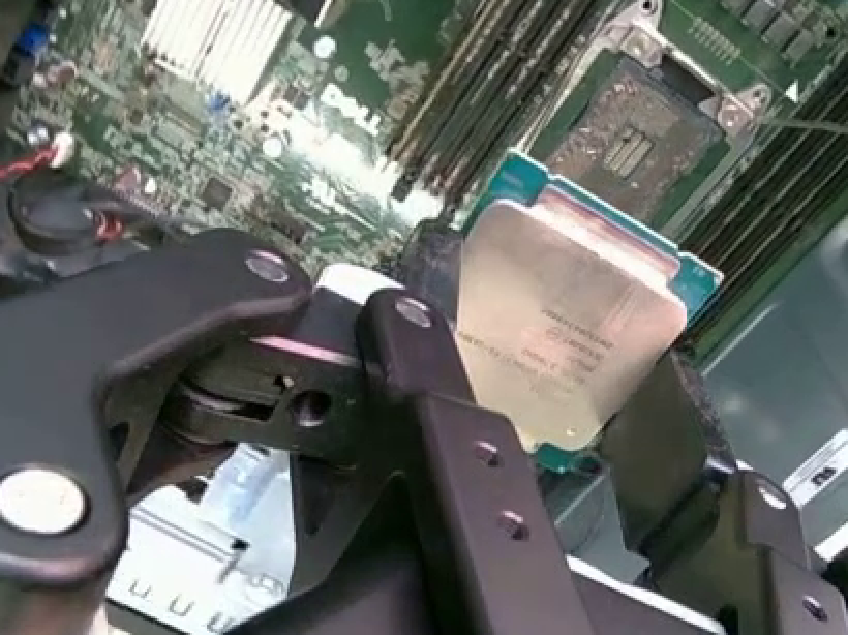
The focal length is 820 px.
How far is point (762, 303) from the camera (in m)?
0.363
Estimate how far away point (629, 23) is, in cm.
30.6
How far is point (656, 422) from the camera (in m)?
0.143
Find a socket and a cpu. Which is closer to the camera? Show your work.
Socket: pixel (654, 127), depth ≈ 32.4 cm
Cpu: pixel (573, 311), depth ≈ 14.4 cm
Depths: 14.4 < 32.4
Closer: cpu
